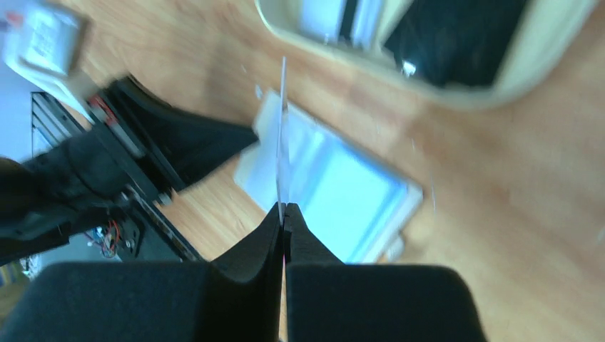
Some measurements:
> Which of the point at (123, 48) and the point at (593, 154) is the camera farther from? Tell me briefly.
Farther: the point at (123, 48)
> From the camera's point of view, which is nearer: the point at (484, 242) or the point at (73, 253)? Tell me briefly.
Looks like the point at (484, 242).
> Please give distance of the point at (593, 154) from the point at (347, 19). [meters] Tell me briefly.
Approximately 0.17 m.
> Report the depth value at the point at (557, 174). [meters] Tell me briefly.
Somewhere near 0.18 m.
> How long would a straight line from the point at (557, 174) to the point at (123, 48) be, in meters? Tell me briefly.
Best guess: 0.47 m.
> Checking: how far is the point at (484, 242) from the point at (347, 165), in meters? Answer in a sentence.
That's roughly 0.11 m.
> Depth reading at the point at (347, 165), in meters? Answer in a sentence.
Its depth is about 0.25 m.
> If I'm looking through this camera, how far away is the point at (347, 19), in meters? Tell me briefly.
Roughly 0.22 m.
